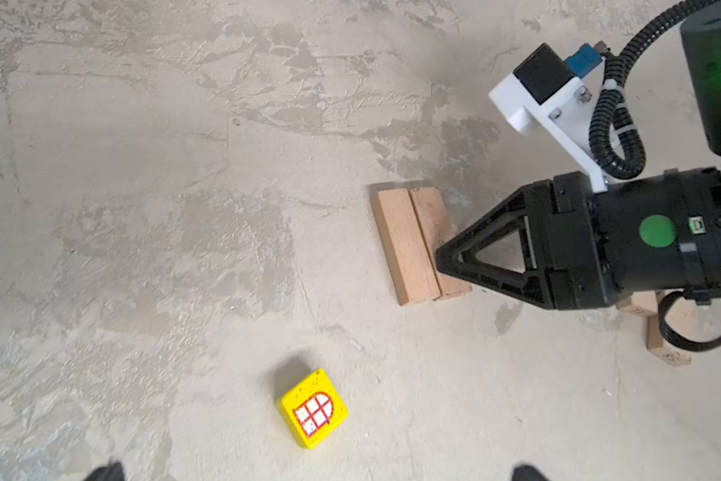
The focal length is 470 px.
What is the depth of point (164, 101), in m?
0.340
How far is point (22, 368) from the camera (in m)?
0.248
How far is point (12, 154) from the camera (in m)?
0.295
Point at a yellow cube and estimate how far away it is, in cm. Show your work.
Pixel: (313, 408)
Edge pixels: (290, 428), (336, 392)
Size in the image = √((336 - 290)² + (428 - 392)²) = 58 px
True size ≈ 3.1 cm
Distance from the camera = focal length × true size / size in the image = 470 × 3.1 / 58 = 25.1 cm
